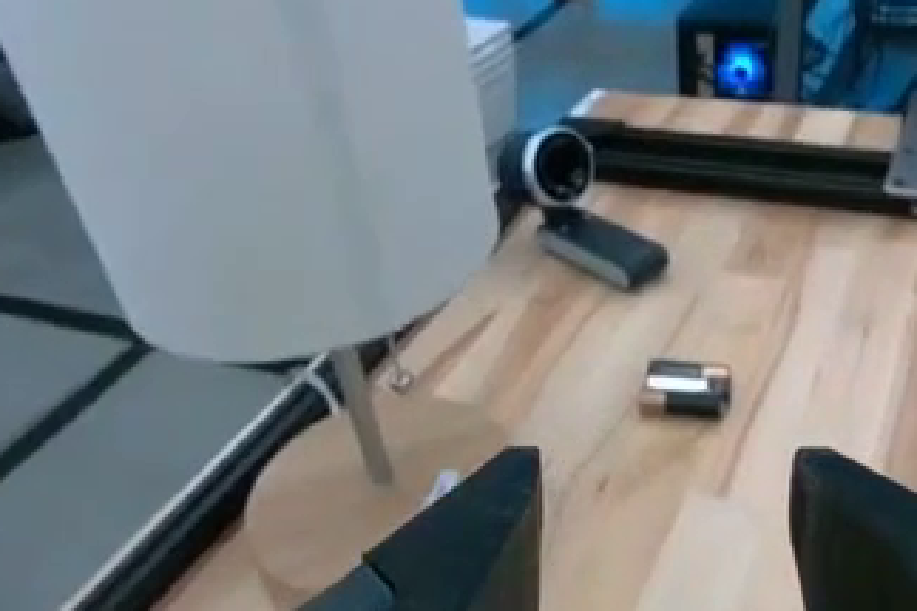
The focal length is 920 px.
**Question:** Sideways move to line up with the single, please. Roughly is fine.
**Answer:** 45 mm right

**Question:** Tell me whether the jaws would still fall short of the single once pushed 870 mm along their axis.
**Answer:** No

